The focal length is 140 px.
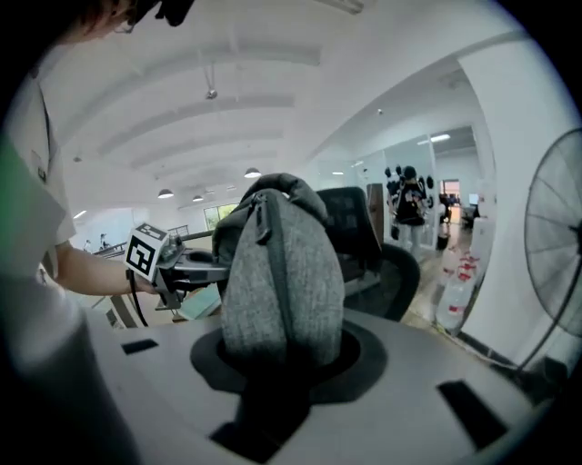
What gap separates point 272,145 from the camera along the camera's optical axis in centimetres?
470.8

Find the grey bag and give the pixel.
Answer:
(281, 272)

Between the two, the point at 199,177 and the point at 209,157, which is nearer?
the point at 209,157

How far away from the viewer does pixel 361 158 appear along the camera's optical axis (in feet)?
12.206

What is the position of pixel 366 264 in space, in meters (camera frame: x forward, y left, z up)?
(0.315, -0.184, -0.074)

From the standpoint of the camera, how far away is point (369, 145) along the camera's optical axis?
318.5 centimetres

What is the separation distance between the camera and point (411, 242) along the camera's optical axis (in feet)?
5.649

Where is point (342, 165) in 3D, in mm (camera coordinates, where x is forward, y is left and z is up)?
(4124, -1663, 2296)

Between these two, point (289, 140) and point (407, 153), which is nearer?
point (407, 153)

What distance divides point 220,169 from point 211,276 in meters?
7.022

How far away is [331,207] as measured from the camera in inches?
13.37

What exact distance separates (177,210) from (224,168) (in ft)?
10.501

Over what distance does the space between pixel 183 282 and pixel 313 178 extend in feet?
13.173

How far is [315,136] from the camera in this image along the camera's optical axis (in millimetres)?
2340

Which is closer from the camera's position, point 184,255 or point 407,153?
point 184,255

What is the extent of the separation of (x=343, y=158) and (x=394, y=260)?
192.05 inches

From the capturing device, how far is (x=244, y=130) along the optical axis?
348.6cm

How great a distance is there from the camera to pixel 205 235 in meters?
0.991
